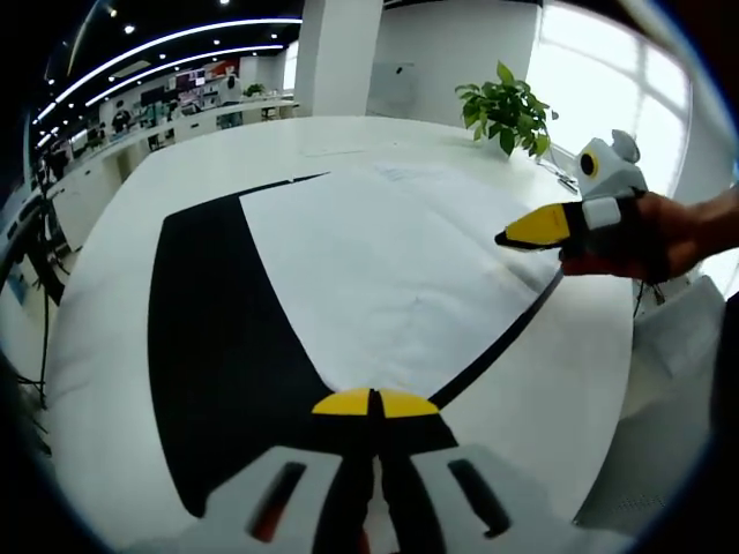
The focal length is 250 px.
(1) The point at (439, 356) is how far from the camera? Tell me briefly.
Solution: Around 14.1 centimeters.
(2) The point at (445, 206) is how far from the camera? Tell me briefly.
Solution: Around 28.2 centimeters.
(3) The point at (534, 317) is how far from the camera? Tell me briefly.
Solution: Around 17.9 centimeters.
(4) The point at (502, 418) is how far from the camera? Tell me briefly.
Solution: Around 11.6 centimeters.
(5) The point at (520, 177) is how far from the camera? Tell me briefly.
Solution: Around 55.9 centimeters.
